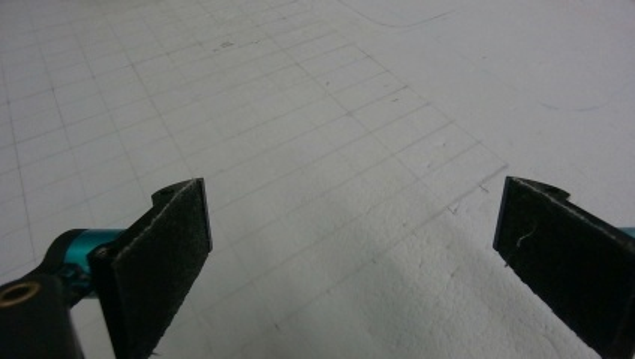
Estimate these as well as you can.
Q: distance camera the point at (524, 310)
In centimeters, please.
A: 12.9 centimeters
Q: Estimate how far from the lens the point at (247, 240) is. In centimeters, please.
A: 14.4 centimeters
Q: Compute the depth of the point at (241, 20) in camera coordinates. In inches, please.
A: 10.2 inches
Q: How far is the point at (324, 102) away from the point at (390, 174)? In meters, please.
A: 0.065 meters
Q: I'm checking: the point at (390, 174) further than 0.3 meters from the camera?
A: no
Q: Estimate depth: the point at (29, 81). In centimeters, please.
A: 20.7 centimeters
